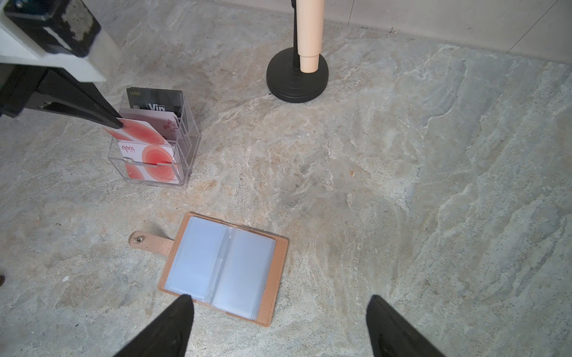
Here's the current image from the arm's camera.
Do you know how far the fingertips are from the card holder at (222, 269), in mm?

206

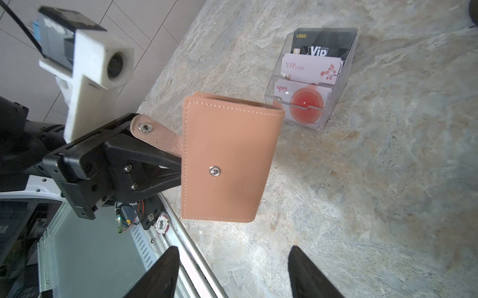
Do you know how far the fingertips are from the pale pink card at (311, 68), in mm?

274

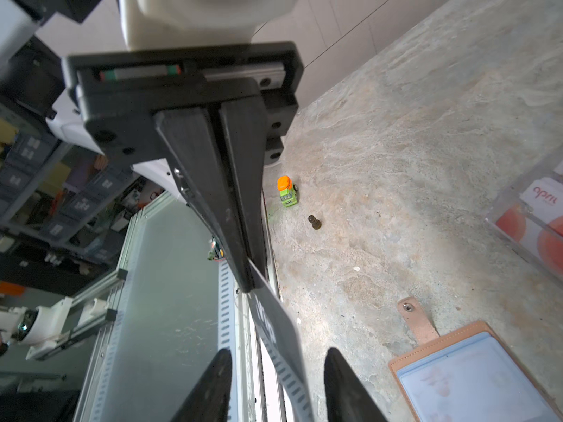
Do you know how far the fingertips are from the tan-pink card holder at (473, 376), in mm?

248

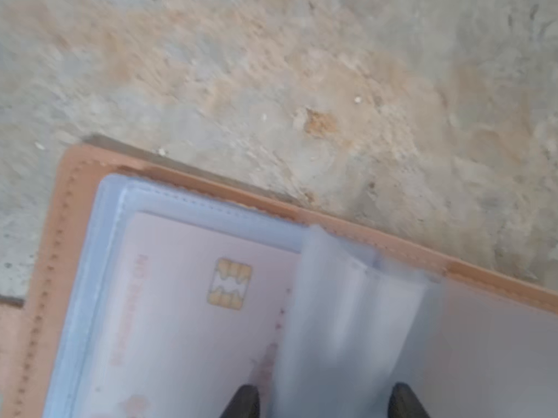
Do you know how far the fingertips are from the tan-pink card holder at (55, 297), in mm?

73

